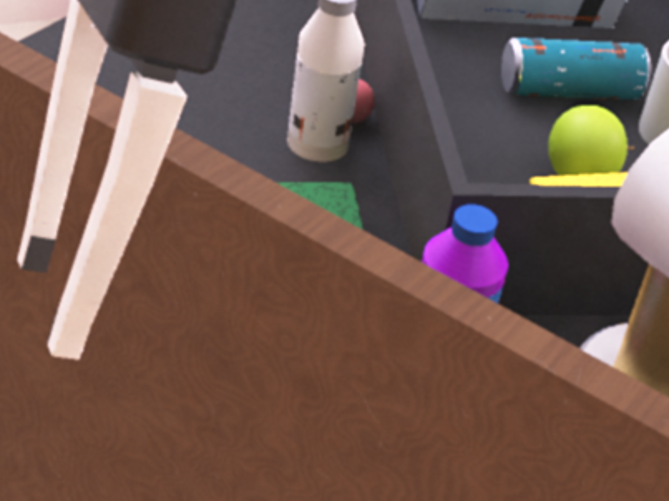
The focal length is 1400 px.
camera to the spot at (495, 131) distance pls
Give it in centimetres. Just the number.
126.2
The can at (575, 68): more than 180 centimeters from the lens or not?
no
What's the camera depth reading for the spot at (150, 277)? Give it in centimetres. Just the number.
67.6
